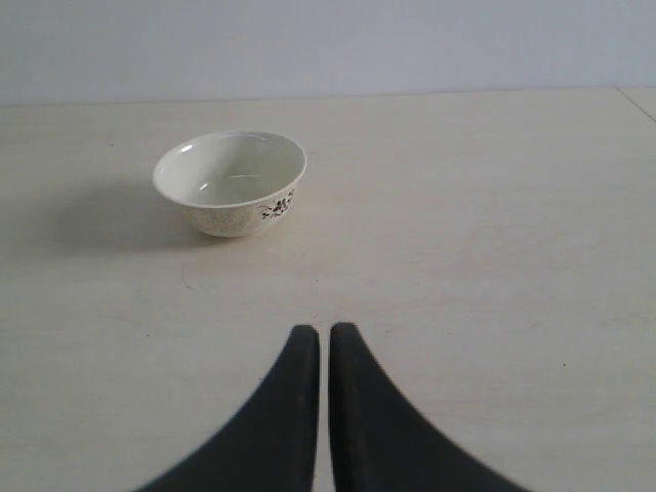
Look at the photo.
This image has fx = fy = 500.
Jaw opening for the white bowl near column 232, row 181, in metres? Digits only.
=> 0.110
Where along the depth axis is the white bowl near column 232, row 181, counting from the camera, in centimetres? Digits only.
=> 47.3
